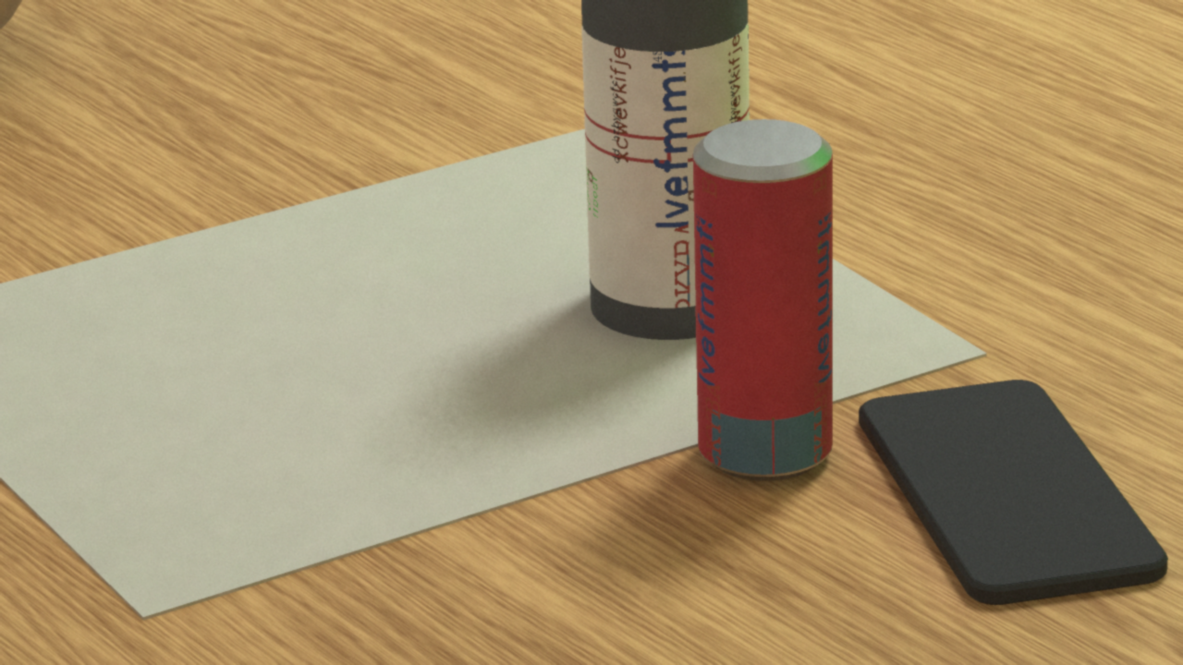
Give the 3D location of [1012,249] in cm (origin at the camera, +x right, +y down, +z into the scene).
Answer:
(18.5, -3.6, 169.8)

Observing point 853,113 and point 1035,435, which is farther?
point 853,113

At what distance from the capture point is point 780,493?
150.4 cm

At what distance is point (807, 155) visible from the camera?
4.788ft

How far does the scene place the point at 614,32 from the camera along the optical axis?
1.571 metres

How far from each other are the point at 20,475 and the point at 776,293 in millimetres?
311

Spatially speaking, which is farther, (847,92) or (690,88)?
(847,92)

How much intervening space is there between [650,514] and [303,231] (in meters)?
0.307

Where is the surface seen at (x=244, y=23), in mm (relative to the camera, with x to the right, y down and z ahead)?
(-176, -157, 1966)

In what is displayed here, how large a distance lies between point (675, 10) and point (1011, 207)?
0.814 ft

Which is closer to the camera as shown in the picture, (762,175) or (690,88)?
(762,175)

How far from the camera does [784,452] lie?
1501mm

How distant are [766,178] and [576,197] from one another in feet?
1.039

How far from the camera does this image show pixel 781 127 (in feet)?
4.869

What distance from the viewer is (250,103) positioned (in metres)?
1.871

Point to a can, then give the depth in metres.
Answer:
[763, 298], 1.472 metres

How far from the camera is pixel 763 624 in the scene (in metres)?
1.415

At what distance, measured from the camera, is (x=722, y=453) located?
150.8 centimetres
